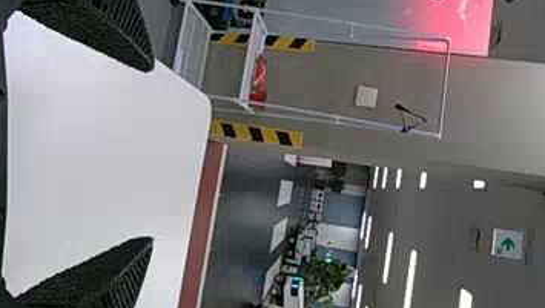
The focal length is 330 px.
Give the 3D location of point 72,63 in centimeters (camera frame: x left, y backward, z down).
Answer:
(17.5, -29.6, -7.9)

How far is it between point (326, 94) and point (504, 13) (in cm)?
318.8

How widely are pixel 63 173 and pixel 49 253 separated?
0.07m

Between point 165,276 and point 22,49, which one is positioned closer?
point 22,49

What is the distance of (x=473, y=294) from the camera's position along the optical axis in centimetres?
347.9

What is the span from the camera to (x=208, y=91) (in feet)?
7.35

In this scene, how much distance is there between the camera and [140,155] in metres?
0.41

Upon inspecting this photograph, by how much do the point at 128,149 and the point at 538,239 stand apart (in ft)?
10.49

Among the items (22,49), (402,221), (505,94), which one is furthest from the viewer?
(402,221)

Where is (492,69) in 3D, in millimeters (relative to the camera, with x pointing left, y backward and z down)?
(-1327, -1940, -511)

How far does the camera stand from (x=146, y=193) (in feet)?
1.44

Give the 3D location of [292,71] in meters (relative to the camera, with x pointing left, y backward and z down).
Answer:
(-0.132, -2.165, -0.540)

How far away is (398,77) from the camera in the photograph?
2.03 metres

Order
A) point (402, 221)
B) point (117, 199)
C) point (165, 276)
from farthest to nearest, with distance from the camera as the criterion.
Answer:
point (402, 221), point (165, 276), point (117, 199)

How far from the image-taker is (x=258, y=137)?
7.157ft

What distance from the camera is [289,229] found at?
914.3 cm

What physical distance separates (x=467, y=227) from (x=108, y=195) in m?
4.40

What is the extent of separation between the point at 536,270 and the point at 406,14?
2.21 metres

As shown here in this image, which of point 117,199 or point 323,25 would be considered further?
point 323,25

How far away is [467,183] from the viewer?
406.4 centimetres

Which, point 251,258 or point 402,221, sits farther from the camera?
point 402,221

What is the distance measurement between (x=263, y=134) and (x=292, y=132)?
193mm

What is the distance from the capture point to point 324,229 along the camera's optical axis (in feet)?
47.90
